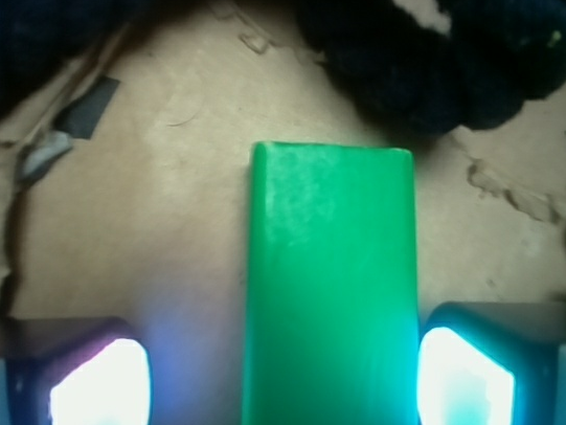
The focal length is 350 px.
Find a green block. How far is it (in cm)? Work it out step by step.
Position in the image: (333, 306)
Endpoints: (247, 303), (416, 303)
Size in the image = 416 - 247 = 169 px
True size ~ 2.8 cm
Distance from the camera = focal length * true size / size in the image = 350 * 2.8 / 169 = 5.8 cm
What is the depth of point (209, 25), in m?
0.07
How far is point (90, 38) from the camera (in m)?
0.06
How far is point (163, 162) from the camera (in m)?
0.07
